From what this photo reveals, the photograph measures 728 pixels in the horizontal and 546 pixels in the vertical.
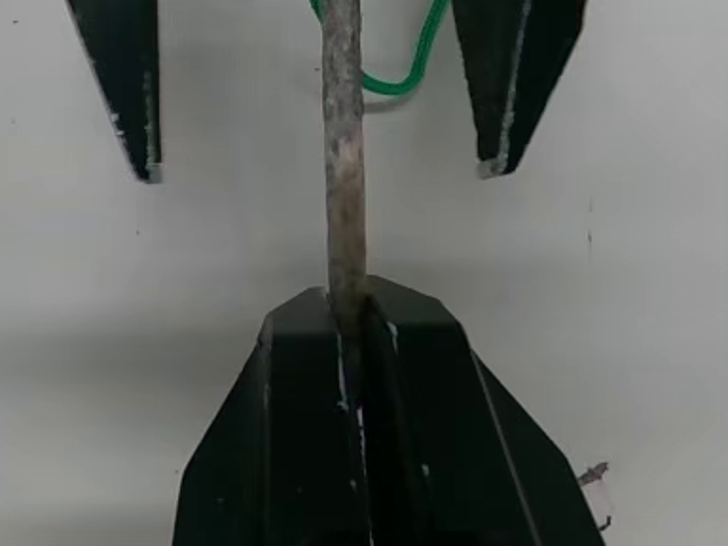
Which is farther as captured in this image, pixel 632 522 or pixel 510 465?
pixel 632 522

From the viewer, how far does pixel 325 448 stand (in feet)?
0.22

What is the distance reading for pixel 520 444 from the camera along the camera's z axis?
70mm

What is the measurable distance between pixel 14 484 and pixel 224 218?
6.3 centimetres

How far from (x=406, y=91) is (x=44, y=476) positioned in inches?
4.01

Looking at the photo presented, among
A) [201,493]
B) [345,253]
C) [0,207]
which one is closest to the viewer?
[201,493]

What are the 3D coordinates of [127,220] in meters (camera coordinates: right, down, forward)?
(-0.046, -0.010, 0.140)

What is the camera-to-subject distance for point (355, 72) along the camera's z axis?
9.2 centimetres

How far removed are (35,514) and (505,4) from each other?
0.378 ft

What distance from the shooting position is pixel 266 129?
14.6 centimetres

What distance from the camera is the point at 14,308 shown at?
134 millimetres

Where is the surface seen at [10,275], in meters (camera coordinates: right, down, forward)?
(-0.067, 0.001, 0.135)

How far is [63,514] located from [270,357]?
0.263 feet

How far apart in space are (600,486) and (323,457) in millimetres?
102

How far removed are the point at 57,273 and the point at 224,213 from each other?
0.03m

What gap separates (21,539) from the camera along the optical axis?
129 millimetres

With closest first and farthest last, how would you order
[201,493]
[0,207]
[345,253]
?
[201,493] < [345,253] < [0,207]

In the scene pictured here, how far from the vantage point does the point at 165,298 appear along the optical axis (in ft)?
0.46

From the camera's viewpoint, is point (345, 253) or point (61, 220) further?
point (61, 220)

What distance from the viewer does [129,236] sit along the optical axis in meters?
0.14

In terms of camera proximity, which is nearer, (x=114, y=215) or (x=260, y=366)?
(x=260, y=366)

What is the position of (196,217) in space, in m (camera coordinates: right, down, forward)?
(-0.033, -0.011, 0.142)

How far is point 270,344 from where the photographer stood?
0.253ft
